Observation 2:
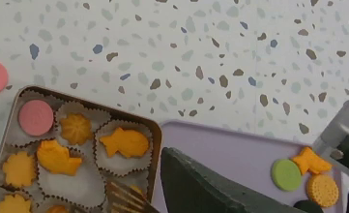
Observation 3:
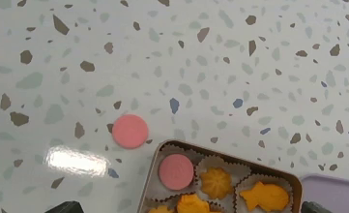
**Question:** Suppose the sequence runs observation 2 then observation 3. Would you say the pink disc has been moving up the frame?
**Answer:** no

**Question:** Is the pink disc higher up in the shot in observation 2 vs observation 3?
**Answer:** yes

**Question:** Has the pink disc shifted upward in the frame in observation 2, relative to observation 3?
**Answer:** yes

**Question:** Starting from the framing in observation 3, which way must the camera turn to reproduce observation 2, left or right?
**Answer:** right

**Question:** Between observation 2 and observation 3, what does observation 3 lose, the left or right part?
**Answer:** right

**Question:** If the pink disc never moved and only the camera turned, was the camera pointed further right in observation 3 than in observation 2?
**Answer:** no

